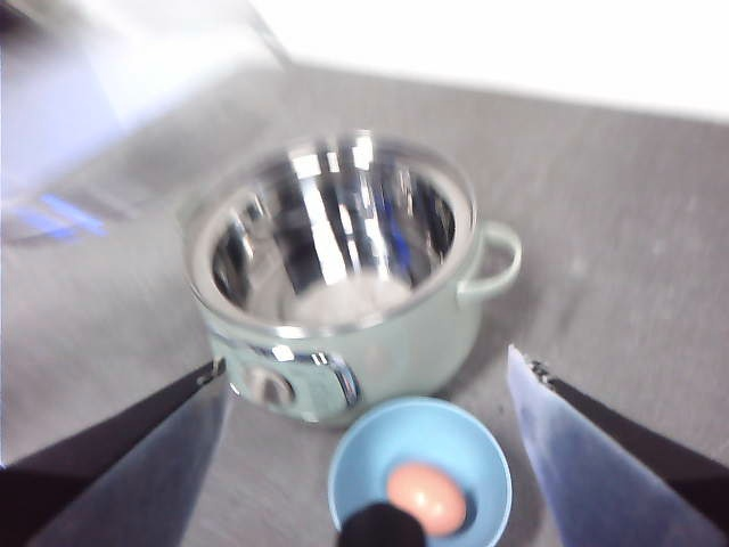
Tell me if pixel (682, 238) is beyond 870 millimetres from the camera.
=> No.
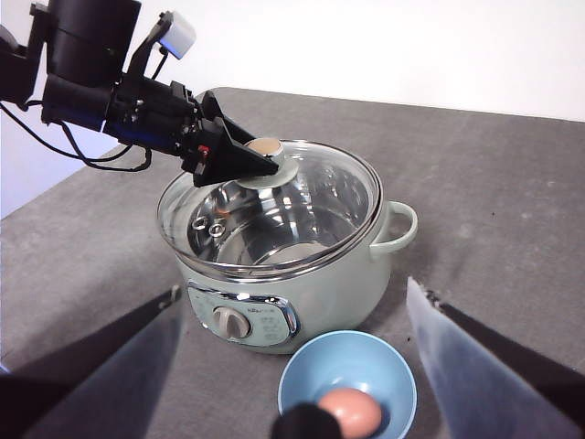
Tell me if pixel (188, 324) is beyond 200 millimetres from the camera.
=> Yes.
